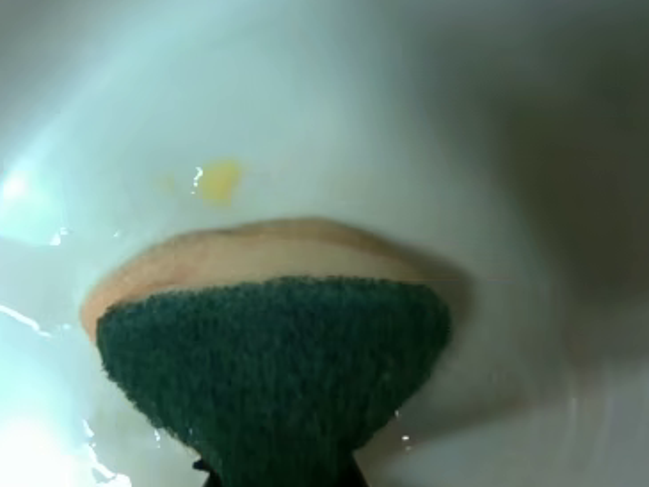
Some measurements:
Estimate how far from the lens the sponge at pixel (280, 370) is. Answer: roughly 3.0 inches
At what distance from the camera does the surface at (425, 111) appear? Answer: roughly 3.2 inches
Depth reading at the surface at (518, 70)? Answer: roughly 3.2 inches
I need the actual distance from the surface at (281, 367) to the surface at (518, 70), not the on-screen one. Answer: roughly 2.1 inches
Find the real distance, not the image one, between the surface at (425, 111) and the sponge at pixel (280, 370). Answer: roughly 1.6 inches
